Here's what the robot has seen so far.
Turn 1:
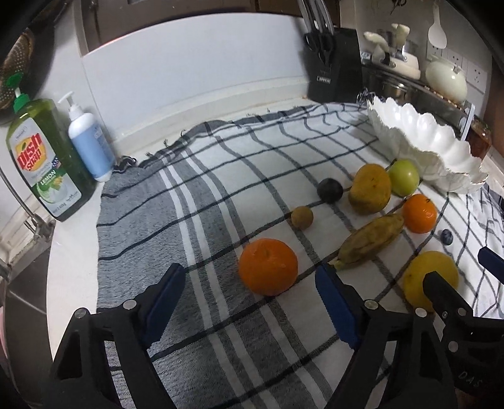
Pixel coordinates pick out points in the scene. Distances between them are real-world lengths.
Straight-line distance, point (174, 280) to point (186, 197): sixteen centimetres.
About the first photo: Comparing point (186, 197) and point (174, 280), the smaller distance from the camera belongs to point (174, 280).
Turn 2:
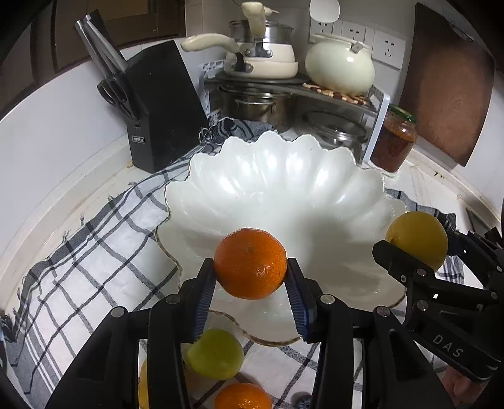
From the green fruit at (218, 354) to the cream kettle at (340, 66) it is forty-six centimetres.
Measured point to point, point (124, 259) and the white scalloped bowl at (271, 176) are twenty-four centimetres apart.
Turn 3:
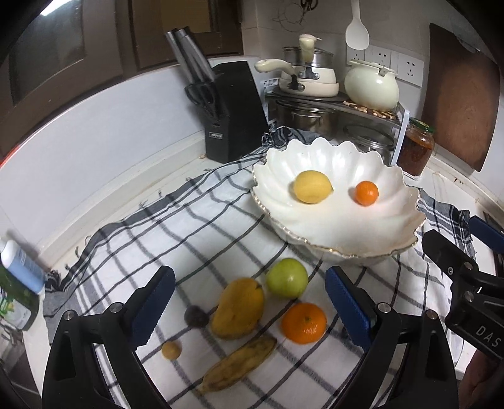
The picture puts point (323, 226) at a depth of twenty-eight centimetres.
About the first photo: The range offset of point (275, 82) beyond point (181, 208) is nineteen centimetres.
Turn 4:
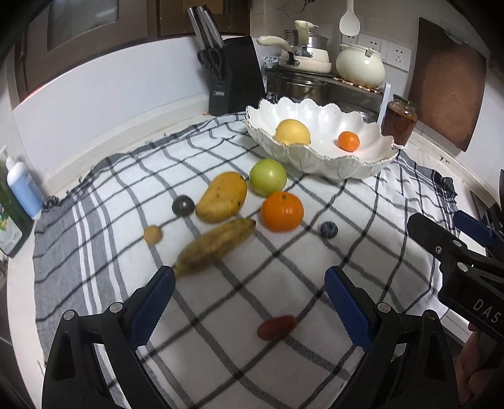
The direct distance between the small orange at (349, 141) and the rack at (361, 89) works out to twenty-two centimetres.
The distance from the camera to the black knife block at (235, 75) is thirty-nine centimetres.
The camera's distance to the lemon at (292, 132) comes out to thirty centimetres.
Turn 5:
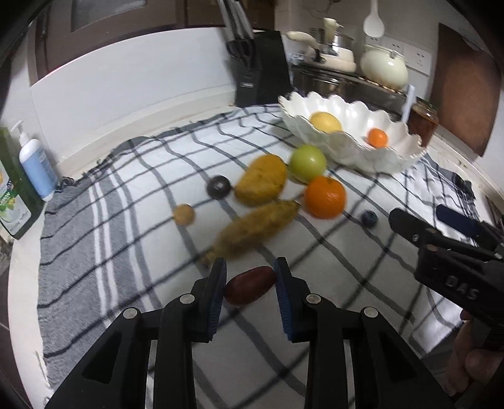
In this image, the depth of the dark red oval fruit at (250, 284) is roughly ten centimetres.
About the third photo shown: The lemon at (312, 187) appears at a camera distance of twenty-nine centimetres.
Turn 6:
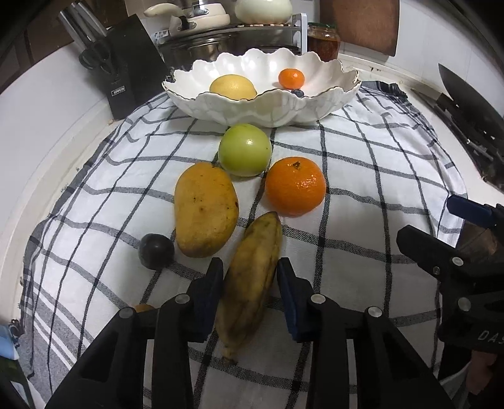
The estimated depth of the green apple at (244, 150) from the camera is fifteen centimetres.
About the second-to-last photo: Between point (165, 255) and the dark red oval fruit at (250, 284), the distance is eleven centimetres.
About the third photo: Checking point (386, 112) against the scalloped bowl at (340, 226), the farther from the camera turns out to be point (386, 112).
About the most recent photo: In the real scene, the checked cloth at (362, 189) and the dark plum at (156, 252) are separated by nineteen centimetres, point to point.
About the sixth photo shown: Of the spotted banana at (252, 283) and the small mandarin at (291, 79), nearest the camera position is the spotted banana.
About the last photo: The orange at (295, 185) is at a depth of thirteen centimetres.
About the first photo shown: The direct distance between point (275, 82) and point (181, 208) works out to forty centimetres.
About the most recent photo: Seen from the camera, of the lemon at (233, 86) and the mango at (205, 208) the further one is the lemon.
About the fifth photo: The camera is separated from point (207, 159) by twenty-nine centimetres.
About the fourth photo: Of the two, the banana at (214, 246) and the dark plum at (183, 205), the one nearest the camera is the banana.
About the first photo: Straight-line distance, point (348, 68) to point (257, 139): thirty-three centimetres.
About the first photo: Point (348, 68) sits thirty-three centimetres from the camera.
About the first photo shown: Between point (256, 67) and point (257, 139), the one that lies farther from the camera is point (256, 67).
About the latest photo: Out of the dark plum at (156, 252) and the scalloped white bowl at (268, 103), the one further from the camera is the scalloped white bowl.
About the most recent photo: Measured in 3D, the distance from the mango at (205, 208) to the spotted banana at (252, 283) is six centimetres.
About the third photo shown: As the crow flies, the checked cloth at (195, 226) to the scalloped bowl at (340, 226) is twenty-three centimetres.
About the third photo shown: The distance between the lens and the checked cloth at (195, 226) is thirty-one centimetres.
